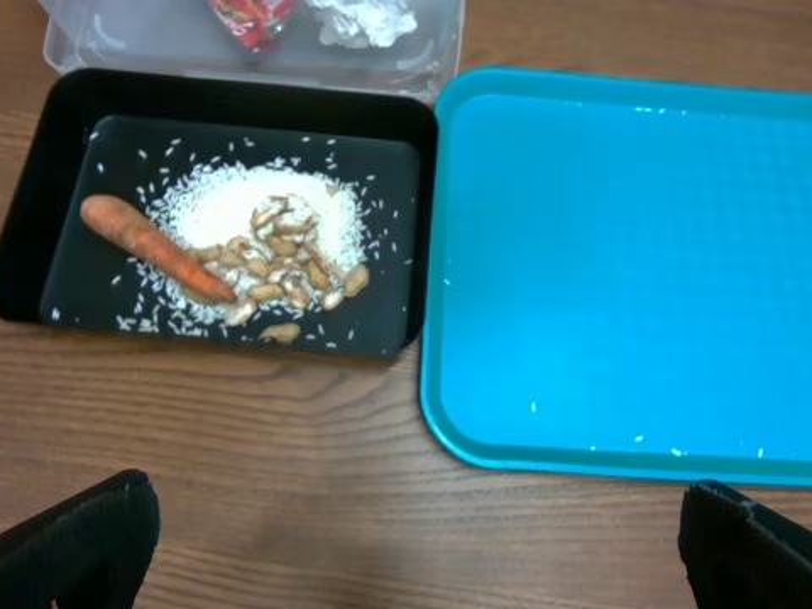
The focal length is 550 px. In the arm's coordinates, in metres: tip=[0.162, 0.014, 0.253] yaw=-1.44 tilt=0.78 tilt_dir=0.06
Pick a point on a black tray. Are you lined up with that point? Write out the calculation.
Black tray: at (93, 93)
Spot straight below the gripper: (388, 492)
Offset right in the picture ≈ -0.220 m
Offset up in the picture ≈ 0.268 m
Picture right, in the arm's axes = (cos(yaw), sin(yaw)) = (cos(-1.44), sin(-1.44)) = (0.130, -0.991)
Picture up, in the arm's axes = (-sin(yaw), cos(yaw)) = (0.991, 0.130)
Move = offset right × picture right + offset up × picture up = -0.220 × (0.130, -0.991) + 0.268 × (0.991, 0.130) = (0.237, 0.253) m
Target = tip + move = (0.162, 0.014) + (0.237, 0.253) = (0.399, 0.267) m
Distance to move = √(0.237² + 0.253²) = 0.347 m
Lined up (within 0.02 m)? 0.347 ≥ 0.02, so no
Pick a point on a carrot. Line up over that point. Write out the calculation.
Carrot: at (112, 219)
Spot straight below the gripper: (388, 492)
Offset right in the picture ≈ -0.188 m
Offset up in the picture ≈ 0.169 m
Picture right, in the arm's axes = (cos(yaw), sin(yaw)) = (cos(-1.44), sin(-1.44)) = (0.130, -0.991)
Picture up, in the arm's axes = (-sin(yaw), cos(yaw)) = (0.991, 0.130)
Move = offset right × picture right + offset up × picture up = -0.188 × (0.130, -0.991) + 0.169 × (0.991, 0.130) = (0.143, 0.208) m
Target = tip + move = (0.162, 0.014) + (0.143, 0.208) = (0.305, 0.222) m
Distance to move = √(0.143² + 0.208²) = 0.252 m
Lined up already (within 0.02 m)? 0.252 ≥ 0.02, so no
